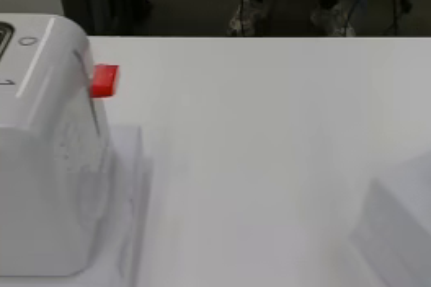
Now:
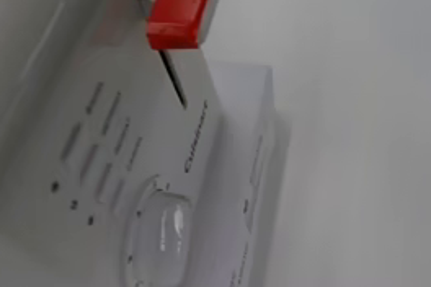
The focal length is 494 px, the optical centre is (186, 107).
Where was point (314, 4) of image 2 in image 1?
[163, 95]
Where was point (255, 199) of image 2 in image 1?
[135, 200]
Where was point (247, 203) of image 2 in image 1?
[131, 200]
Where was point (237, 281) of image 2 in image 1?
[127, 240]
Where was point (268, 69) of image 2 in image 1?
[139, 126]
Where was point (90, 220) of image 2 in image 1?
[67, 170]
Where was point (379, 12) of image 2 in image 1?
[201, 99]
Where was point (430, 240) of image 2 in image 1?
[231, 215]
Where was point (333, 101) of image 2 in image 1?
[177, 149]
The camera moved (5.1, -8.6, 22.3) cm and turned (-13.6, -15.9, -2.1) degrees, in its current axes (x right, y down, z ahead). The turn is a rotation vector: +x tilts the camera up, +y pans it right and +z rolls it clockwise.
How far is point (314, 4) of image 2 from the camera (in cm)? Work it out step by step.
Same point in image 1: (163, 95)
Lens distortion: small
Corrected for the turn = (163, 95) rotated by (13.6, 15.9, 2.1) degrees = (307, -26)
Parallax in y = -26 - 4 = -30 px
Pixels from centre = -26 - 107 = -133 px
Depth = (focal length · move down - pixels from centre · move ahead) / parallax = (494 · (-8.6) - (-133) · 22.3) / (-30) = (-4248.4 - (-2965.9)) / (-30) = -1282.5 / (-30) = 42.8 cm
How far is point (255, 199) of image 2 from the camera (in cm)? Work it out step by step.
Same point in image 1: (135, 200)
Lens distortion: small
Corrected for the turn = (135, 200) rotated by (13.6, 15.9, 2.1) degrees = (272, 82)
Parallax in y = 82 - 199 = -117 px
Pixels from centre = 82 - 107 = -25 px
Depth = (focal length · move down - pixels from centre · move ahead) / parallax = (494 · (-8.6) - (-25) · 22.3) / (-117) = (-4248.4 - (-557.5)) / (-117) = -3690.9 / (-117) = 31.5 cm
